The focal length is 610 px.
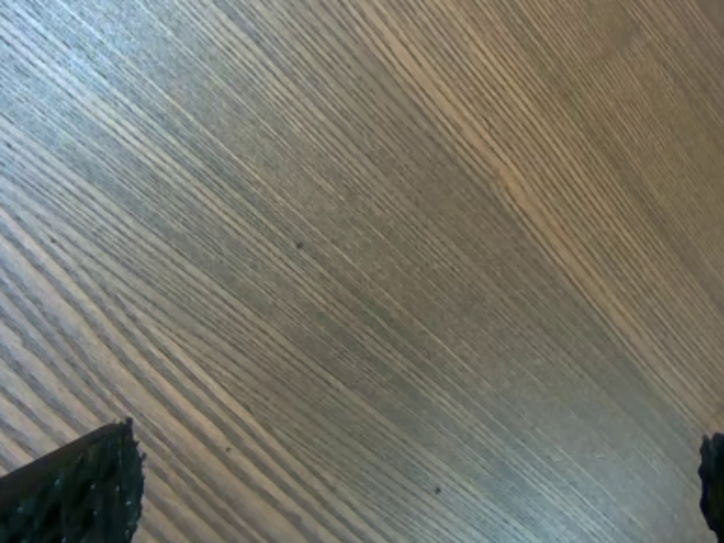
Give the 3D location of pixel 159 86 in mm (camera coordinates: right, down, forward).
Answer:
(-64, -59, 201)

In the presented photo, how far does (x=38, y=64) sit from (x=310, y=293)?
0.359 feet

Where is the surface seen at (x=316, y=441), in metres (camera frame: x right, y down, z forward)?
(-0.015, 0.061, 0.223)

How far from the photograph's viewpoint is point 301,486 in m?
0.223

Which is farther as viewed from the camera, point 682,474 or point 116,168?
point 682,474

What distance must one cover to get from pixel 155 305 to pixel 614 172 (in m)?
0.185

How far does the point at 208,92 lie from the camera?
0.671ft

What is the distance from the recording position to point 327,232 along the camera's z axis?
0.713 ft

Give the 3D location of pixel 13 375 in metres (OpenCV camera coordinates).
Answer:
(-0.105, 0.032, 0.199)

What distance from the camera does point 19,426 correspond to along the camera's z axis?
0.201m

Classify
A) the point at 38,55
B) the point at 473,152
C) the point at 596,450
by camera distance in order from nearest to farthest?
the point at 38,55
the point at 473,152
the point at 596,450

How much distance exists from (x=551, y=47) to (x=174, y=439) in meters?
0.201

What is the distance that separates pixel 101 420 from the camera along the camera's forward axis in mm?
205

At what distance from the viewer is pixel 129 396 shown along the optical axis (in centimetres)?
20.7

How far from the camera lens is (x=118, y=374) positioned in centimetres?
20.6

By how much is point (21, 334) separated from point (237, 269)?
0.066 metres

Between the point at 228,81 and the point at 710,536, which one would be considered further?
the point at 710,536

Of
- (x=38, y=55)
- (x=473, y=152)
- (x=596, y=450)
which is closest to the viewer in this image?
(x=38, y=55)

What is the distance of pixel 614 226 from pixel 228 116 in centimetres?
16.0

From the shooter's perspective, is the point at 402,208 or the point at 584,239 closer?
the point at 402,208

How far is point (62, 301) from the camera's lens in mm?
200

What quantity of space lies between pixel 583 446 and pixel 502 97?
0.149 meters

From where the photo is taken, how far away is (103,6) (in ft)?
0.641
